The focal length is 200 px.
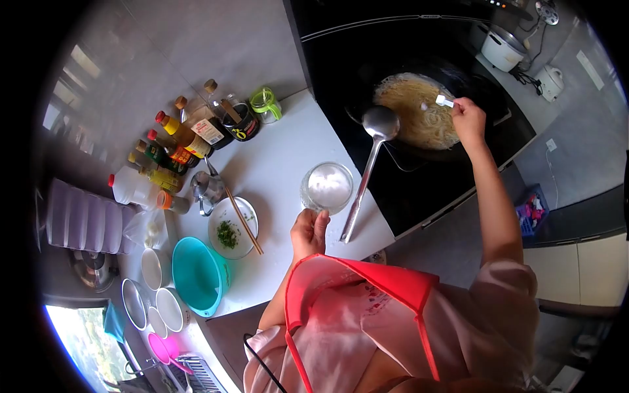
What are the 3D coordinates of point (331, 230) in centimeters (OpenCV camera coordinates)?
(-0.9, 9.3, 53.9)

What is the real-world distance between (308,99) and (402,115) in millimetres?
339

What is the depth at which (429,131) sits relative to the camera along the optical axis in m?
0.47

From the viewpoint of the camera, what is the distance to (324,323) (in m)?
0.26

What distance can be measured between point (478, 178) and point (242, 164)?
65.2 cm

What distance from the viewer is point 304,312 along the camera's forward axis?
375mm

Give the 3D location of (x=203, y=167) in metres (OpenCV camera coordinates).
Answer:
(-0.476, -0.102, 0.616)

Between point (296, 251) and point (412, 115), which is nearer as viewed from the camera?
point (296, 251)

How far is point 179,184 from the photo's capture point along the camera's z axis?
0.61m

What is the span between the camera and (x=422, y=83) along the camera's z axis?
0.52 m

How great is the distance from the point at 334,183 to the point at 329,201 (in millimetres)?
39

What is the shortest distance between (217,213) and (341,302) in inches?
18.61

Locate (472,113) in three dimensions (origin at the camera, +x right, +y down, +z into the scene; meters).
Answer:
(0.254, -0.151, 0.285)

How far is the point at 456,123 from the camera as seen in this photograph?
0.32 m

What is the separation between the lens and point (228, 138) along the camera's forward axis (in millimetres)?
614

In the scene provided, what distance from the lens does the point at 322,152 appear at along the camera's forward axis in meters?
0.60

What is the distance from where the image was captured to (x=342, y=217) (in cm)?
53.8

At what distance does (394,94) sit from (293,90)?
355 millimetres

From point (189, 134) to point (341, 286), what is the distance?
64.7cm
